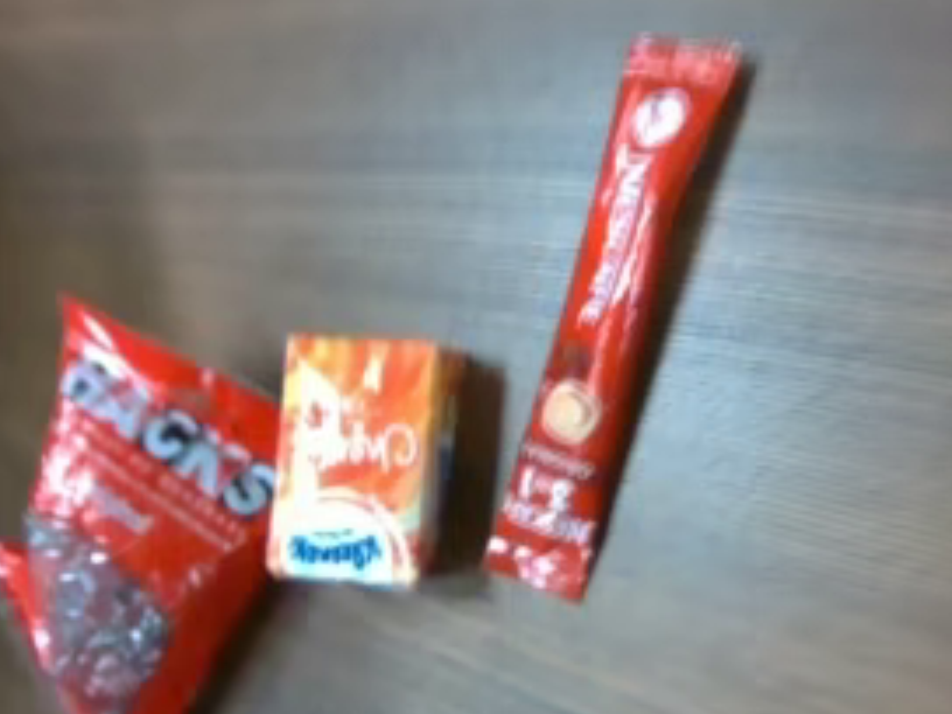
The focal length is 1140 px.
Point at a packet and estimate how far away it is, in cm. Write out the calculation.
Position in the image: (131, 579)
Endpoints: (25, 527), (251, 600)
Size in the image = sqrt((251 - 25)**2 + (600 - 527)**2) = 237 px
True size ~ 8.3 cm
Distance = focal length * true size / size in the image = 1140 * 8.3 / 237 = 39.9 cm
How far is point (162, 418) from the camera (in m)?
0.382
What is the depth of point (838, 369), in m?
0.285
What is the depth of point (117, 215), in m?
0.472
